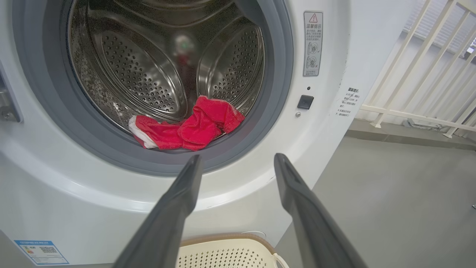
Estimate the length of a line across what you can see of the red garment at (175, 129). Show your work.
Physical size ≈ 18.5 cm
Opposite edges: (139, 141), (237, 111)
Size in pixels = sqrt((237 - 139)^2 + (141 - 111)^2) = 102 px
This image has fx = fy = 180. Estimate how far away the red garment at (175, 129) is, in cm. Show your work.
Depth = focal length * physical size / size in pixels = 180 * 18.5 / 102 = 32.6 cm
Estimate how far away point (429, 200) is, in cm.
83.0
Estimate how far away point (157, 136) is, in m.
0.332
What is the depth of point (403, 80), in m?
1.153
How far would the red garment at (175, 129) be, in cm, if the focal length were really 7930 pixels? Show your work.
Depth = focal length * physical size / size in pixels = 7930 * 18.5 / 102 = 1438.3 cm
